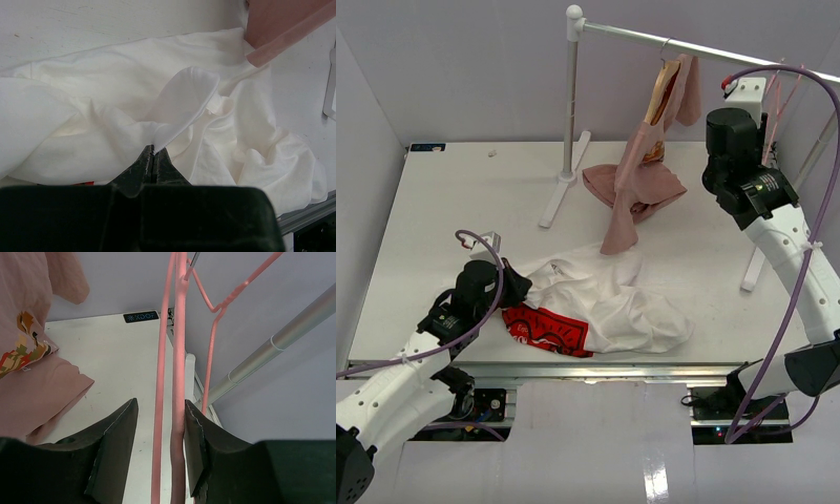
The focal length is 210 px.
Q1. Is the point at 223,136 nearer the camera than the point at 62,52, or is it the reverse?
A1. the point at 62,52

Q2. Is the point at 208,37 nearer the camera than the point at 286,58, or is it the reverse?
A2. the point at 208,37

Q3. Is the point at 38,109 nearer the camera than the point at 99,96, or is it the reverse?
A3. the point at 38,109

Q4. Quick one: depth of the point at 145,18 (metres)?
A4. 0.274 meters

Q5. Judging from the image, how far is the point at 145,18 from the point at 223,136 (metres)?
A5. 0.198 meters

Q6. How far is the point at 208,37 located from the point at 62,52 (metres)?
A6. 0.214 meters

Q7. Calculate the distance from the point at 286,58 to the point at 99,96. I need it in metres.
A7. 0.406 meters

